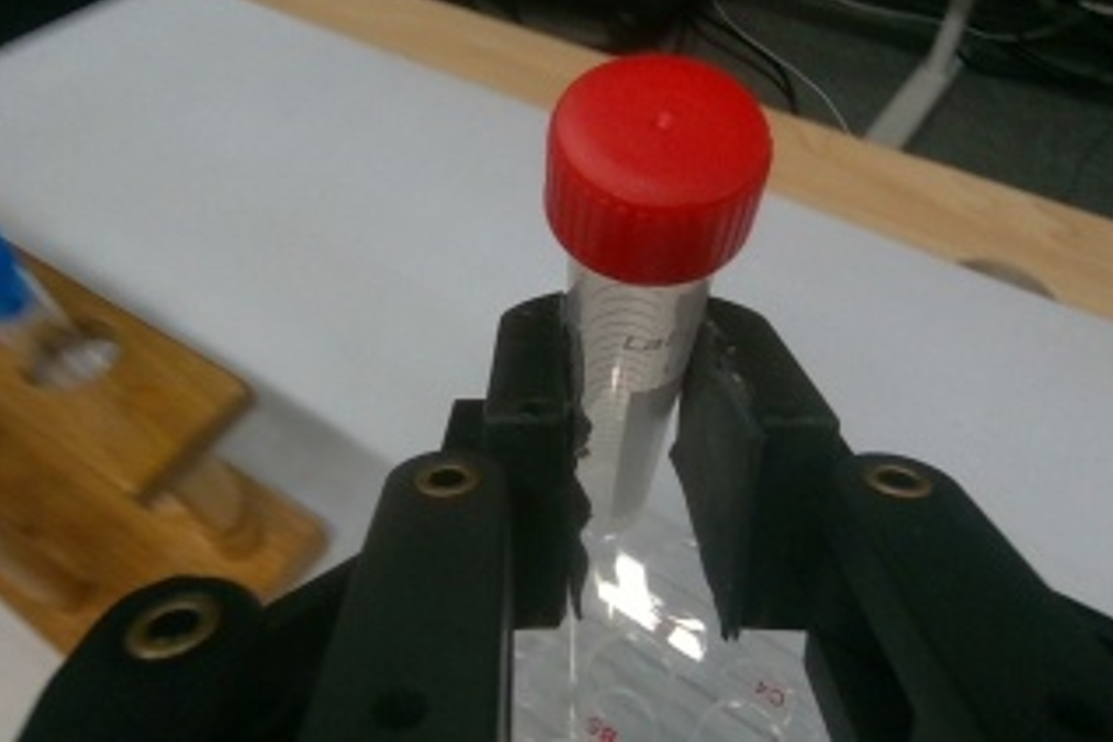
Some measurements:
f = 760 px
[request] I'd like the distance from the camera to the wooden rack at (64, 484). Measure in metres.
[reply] 0.242 metres
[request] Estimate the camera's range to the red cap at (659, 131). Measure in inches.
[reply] 2.2 inches
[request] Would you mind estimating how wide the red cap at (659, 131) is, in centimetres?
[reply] 1.6 centimetres
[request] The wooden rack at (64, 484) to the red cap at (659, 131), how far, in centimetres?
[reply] 25.6 centimetres
